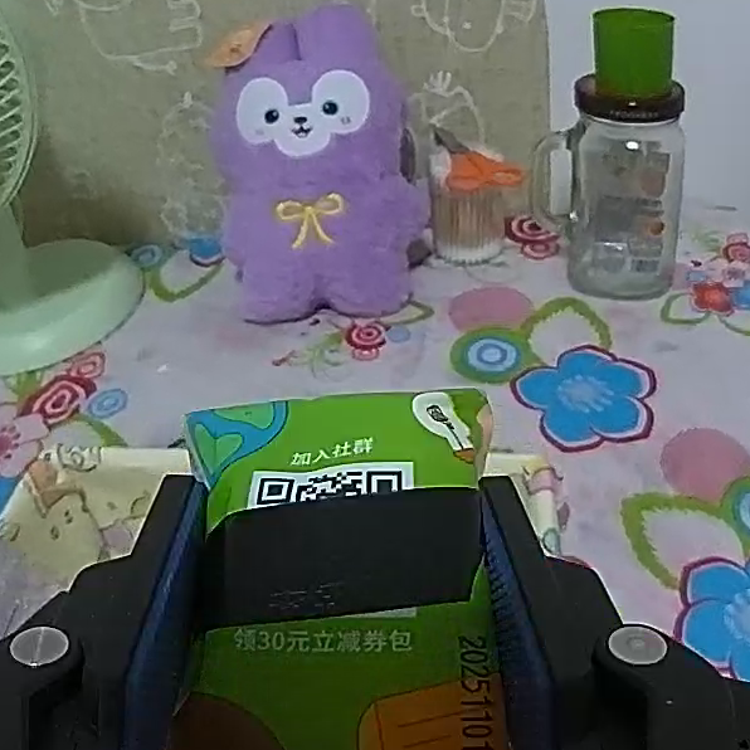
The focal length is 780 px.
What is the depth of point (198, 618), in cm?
9.8
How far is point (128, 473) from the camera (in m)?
0.282
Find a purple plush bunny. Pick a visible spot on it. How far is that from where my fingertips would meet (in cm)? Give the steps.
Where the fingertips would meet: pixel (342, 515), depth ~ 12.9 cm
Purple plush bunny: pixel (325, 215), depth ~ 49.3 cm
Forward = object depth - fingertip depth = 49.3 - 12.9 = 36.4 cm
Right of the fingertips ~ -0.8 cm
Down from the fingertips ~ -9.1 cm
Distance = sqrt(forward**2 + right**2 + down**2) = sqrt(36.4**2 + (-0.8)**2 + (-9.1)**2) = 37.5 cm
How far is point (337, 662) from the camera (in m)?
0.088
